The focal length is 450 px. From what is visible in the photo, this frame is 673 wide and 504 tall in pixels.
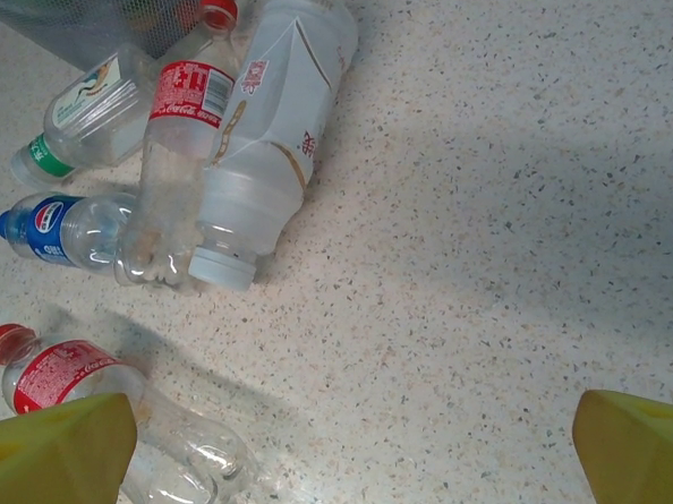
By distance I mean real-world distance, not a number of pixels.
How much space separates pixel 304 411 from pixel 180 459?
0.254ft

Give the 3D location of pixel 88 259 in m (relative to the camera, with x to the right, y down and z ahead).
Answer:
(-0.176, 0.006, 0.318)

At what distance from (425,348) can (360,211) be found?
0.321 ft

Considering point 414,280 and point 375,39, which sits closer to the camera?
point 414,280

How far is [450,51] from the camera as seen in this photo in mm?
300

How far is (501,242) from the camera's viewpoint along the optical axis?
0.25 metres

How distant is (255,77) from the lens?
0.28 meters

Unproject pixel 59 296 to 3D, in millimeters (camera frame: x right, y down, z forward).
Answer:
(-243, 39, 392)

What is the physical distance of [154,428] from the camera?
303 millimetres

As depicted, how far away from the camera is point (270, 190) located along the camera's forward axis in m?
0.27

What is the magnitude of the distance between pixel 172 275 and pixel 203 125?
0.11 metres

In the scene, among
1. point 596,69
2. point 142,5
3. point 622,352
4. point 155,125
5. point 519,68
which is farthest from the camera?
point 142,5

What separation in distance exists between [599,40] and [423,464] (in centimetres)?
26.6

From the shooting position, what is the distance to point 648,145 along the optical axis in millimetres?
233

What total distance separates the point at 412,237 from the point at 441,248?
0.063 ft

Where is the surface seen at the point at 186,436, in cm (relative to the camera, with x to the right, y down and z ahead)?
(-9.6, 11.8, 28.5)

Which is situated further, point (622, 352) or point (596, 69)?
point (596, 69)

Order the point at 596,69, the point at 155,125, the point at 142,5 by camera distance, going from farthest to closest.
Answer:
the point at 142,5 → the point at 155,125 → the point at 596,69

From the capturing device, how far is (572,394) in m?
0.21

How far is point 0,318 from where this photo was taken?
1.363 ft

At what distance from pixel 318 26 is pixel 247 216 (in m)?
0.13

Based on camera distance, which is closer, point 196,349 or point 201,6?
point 196,349

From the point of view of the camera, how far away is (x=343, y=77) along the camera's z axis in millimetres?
331
